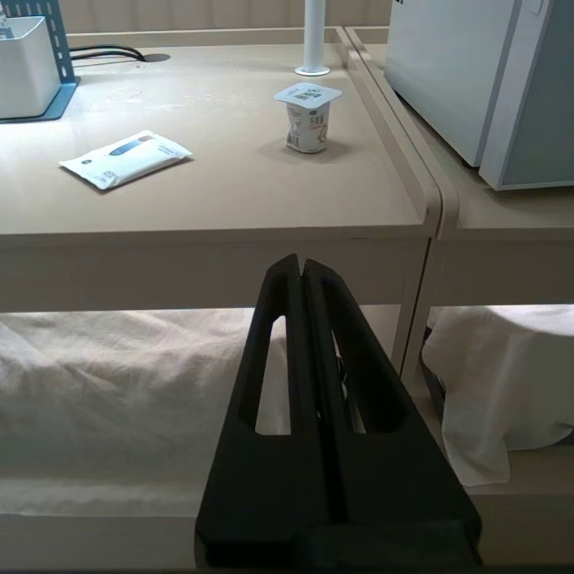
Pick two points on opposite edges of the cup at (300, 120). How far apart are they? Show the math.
True size ≈ 7.7 cm
Edge pixels: (292, 148), (311, 83)
Size in pixels = √((311 − 292)² + (148 − 83)²) = 68 px
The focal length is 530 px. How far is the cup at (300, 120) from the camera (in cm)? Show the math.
Distance = focal length × true size ÷ size in pixels = 530 × 7.7 ÷ 68 = 60.0 cm
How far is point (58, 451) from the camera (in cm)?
83.7
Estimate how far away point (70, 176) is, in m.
0.584
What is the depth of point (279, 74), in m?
0.866
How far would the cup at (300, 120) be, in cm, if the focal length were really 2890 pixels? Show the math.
Distance = focal length × true size ÷ size in pixels = 2890 × 7.7 ÷ 68 = 327.2 cm
